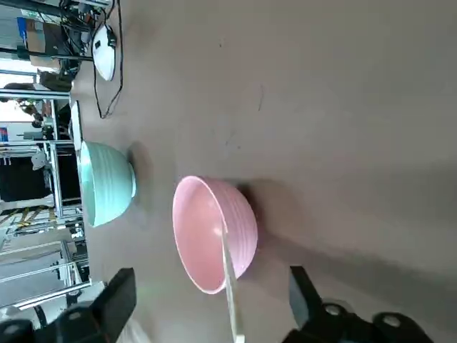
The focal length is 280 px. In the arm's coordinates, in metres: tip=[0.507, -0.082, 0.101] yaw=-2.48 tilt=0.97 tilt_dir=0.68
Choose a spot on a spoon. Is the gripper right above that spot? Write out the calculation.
Spoon: pixel (228, 272)
Going straight down, the gripper lands at: (331, 231)
Gap right in the image ≈ -0.022 m
Gap up in the image ≈ -0.018 m
Image right, in the arm's axes = (cos(yaw), sin(yaw)) = (cos(-2.48), sin(-2.48)) = (-0.789, -0.614)
Image up, in the arm's axes = (-sin(yaw), cos(yaw)) = (0.614, -0.789)
Move = gap right · image right + gap up · image up = -0.022 · (-0.789, -0.614) + (-0.018) · (0.614, -0.789) = (0.006, 0.028) m
Goal = tip + move = (0.507, -0.082) + (0.006, 0.028) = (0.513, -0.054) m
Distance to move = √(0.006² + 0.028²) = 0.029 m
Lined up (within 0.02 m)? 0.029 ≥ 0.02, so no
